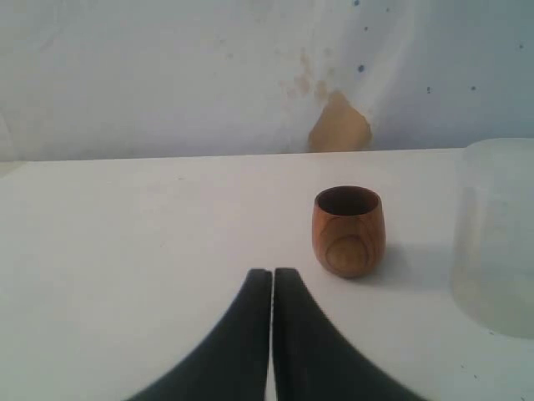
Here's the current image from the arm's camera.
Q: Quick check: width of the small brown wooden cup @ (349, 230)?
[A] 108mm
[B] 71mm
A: [B]
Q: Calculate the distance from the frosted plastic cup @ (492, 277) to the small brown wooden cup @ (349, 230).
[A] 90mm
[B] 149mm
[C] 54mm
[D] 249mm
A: [B]
